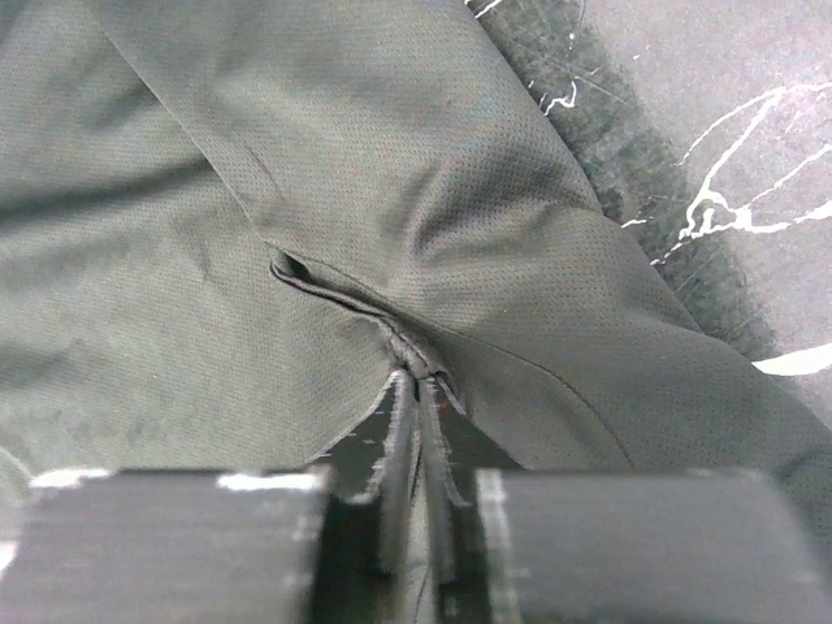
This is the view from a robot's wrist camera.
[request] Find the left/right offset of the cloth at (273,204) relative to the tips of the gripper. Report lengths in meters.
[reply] Left: 0.045 meters.
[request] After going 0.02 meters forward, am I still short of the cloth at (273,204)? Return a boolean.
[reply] True
